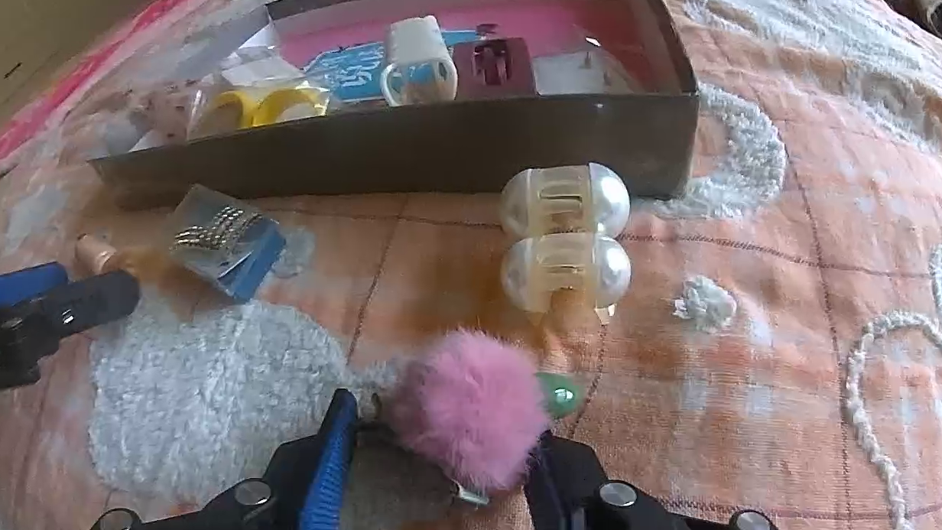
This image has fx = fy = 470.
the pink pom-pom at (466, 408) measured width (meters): 0.03
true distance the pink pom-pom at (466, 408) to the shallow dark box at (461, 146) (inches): 4
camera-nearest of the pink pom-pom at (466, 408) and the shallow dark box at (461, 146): pink pom-pom
